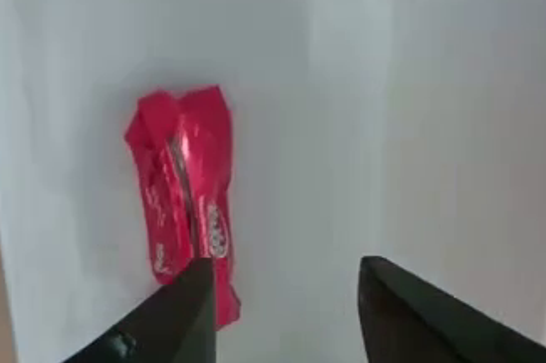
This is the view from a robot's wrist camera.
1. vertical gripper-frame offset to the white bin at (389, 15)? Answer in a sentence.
In the tool frame, the up-or-down offset from the tool line to the white bin is 1.9 inches up.
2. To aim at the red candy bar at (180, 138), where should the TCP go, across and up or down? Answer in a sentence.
Getting the TCP in line with the red candy bar at (180, 138) takes 1.2 inches to the left and 0.6 inches up.
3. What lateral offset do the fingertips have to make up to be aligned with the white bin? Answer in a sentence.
The side-to-side move that centers the gripper on the white bin is 1.5 inches to the right.
